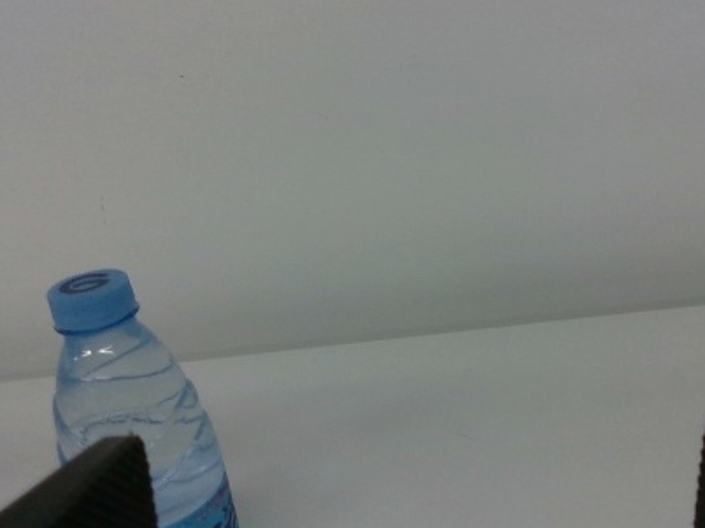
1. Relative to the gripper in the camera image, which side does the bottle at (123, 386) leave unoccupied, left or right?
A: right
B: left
A: right
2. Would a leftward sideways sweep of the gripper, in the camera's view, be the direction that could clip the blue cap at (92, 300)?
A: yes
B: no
A: yes
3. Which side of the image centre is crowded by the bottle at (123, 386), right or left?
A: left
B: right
A: left
